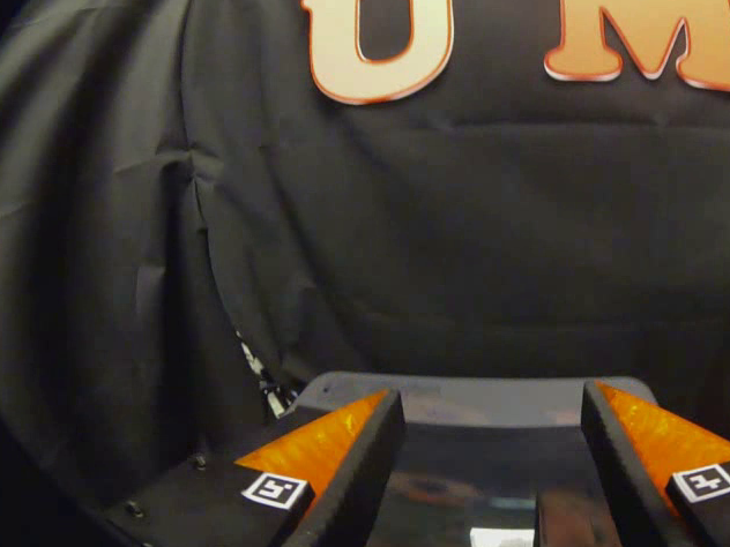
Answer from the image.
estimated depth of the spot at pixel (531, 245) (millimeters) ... 552
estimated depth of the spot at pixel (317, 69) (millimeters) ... 593
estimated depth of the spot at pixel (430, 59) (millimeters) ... 500
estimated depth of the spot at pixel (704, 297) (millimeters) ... 452
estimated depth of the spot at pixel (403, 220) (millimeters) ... 636
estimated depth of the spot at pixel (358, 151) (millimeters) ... 624
